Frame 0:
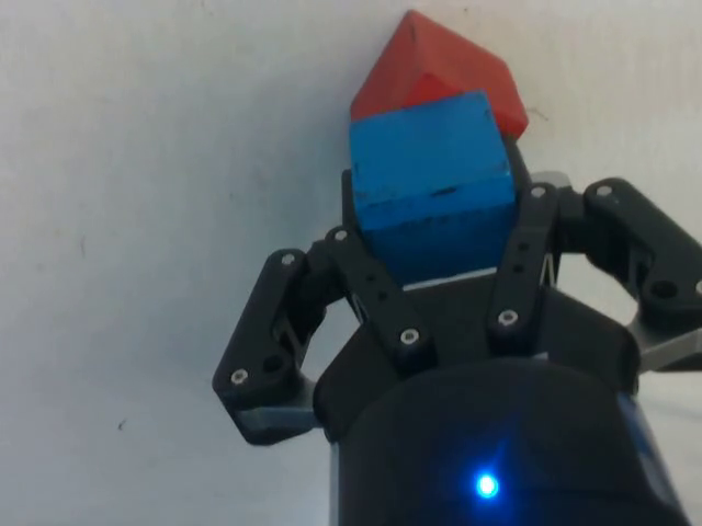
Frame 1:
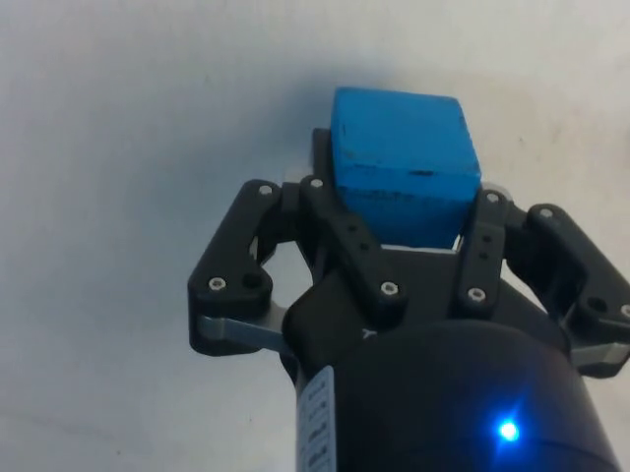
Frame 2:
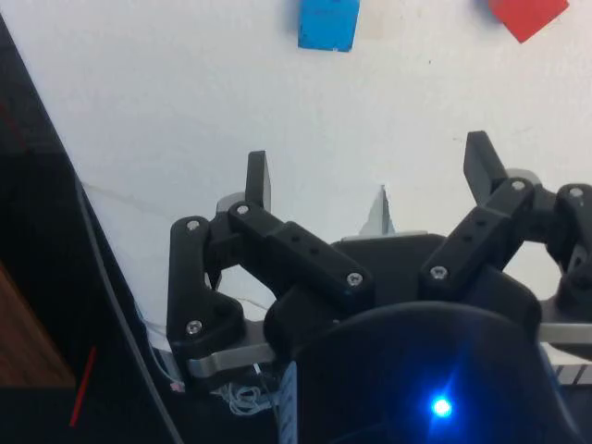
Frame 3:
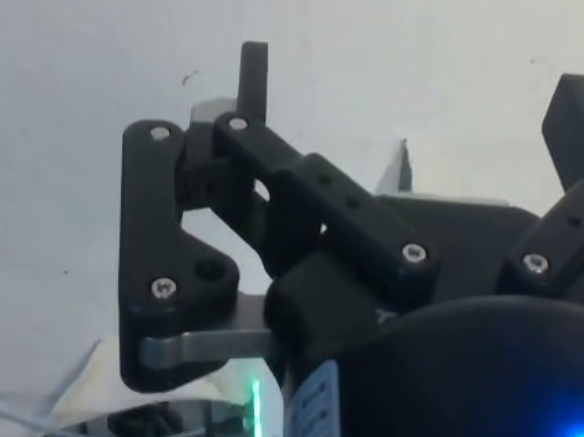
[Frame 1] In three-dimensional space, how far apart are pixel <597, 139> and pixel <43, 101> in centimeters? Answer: Approximately 27.5 centimeters
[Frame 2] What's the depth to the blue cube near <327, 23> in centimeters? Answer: Approximately 49.8 centimeters
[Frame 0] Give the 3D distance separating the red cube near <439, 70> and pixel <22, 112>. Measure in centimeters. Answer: Approximately 17.4 centimeters
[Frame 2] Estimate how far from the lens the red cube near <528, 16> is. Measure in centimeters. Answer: Approximately 49.1 centimeters
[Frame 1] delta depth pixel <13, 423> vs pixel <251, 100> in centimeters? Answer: Approximately 21.0 centimeters
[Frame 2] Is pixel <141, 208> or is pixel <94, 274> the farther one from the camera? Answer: Pixel <94, 274>
